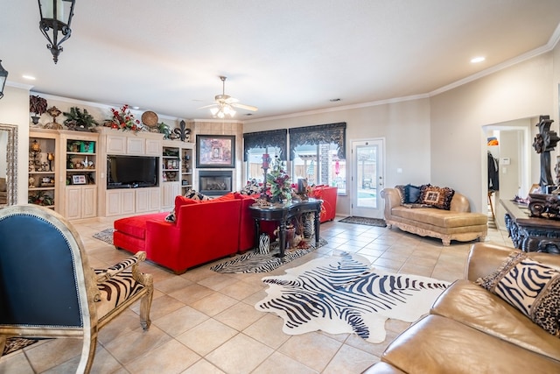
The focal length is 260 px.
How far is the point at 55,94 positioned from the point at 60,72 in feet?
5.75

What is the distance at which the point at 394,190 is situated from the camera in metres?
5.49

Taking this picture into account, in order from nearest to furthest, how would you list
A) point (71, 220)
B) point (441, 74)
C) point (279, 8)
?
point (279, 8)
point (441, 74)
point (71, 220)

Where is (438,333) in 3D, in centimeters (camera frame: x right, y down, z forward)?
(76, 70, 123)

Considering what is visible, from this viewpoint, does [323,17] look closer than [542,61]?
Yes

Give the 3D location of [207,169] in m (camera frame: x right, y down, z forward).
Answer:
(-2.37, -0.58, 8.40)

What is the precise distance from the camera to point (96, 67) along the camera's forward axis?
4.22m

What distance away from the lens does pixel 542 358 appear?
1.08 m

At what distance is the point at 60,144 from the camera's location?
5676 millimetres

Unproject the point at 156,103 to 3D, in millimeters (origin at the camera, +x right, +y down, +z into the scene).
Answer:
(-3193, -2144, 6590)

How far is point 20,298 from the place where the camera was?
4.50 ft

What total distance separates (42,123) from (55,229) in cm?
630

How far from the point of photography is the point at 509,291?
1479 mm

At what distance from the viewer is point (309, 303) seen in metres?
2.42

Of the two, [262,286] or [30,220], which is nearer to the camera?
[30,220]

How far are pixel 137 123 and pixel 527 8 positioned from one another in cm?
770

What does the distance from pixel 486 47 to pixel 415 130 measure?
2.44 m

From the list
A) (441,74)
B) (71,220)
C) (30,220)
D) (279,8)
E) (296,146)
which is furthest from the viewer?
(296,146)

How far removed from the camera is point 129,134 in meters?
6.54

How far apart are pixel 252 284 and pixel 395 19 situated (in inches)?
133

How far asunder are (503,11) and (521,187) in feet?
12.1

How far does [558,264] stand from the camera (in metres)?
1.51

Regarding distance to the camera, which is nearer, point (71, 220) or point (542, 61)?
point (542, 61)
